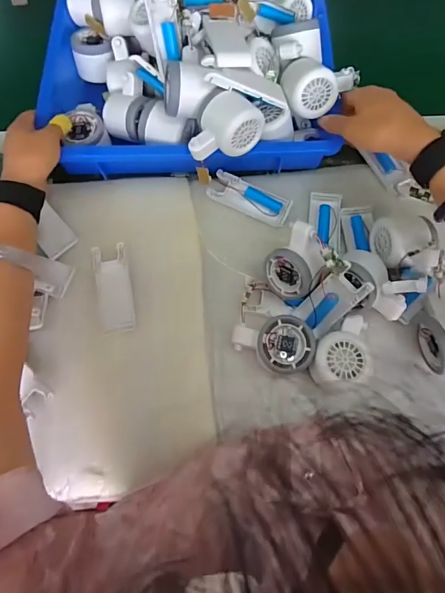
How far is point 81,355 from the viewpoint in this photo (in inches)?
17.38

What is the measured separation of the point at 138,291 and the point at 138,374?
0.091m

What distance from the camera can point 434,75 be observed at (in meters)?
0.930

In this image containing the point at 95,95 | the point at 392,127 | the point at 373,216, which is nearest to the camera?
the point at 392,127

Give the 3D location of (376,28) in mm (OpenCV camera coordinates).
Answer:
(434, -755, 990)

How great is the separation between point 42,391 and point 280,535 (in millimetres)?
275

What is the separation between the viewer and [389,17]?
3.109 ft

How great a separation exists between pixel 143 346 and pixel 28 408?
12.6 centimetres

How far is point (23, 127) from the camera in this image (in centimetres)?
42.3

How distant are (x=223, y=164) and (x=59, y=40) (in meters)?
0.274

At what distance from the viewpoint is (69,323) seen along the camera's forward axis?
0.451 m

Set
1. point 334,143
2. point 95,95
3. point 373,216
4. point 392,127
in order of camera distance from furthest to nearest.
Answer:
point 95,95 → point 373,216 → point 334,143 → point 392,127

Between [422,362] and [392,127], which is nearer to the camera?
[392,127]

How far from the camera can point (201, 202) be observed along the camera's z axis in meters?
0.484

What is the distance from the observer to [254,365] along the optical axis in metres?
0.451

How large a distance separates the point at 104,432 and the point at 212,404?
11.2 centimetres

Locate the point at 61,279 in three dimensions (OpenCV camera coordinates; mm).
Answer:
(-184, -22, 456)

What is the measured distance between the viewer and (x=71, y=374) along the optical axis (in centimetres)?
43.7

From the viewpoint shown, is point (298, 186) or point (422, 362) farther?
point (298, 186)

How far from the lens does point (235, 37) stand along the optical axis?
16.11 inches

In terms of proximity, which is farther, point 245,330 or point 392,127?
point 245,330

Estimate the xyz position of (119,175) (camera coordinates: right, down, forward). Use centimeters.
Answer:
(-13.6, -16.1, 50.3)

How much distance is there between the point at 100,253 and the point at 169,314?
10.9 cm
